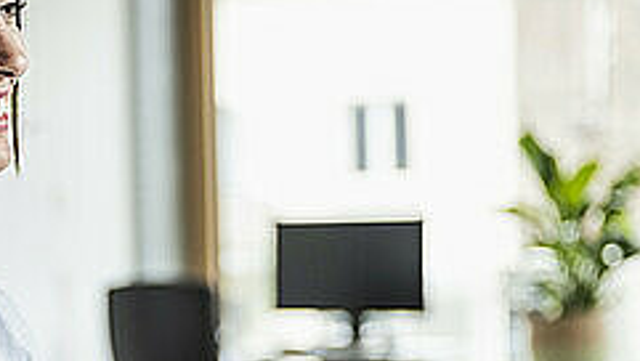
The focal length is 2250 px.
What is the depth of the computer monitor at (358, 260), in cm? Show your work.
Opposite edges: (275, 268), (423, 266)
Real size ~ 40.8 cm
Apparent size = sqrt((423 - 275)**2 + (268 - 266)**2) = 148 px
Distance from the camera = focal length * real size / apparent size = 2250 * 40.8 / 148 = 620.3 cm
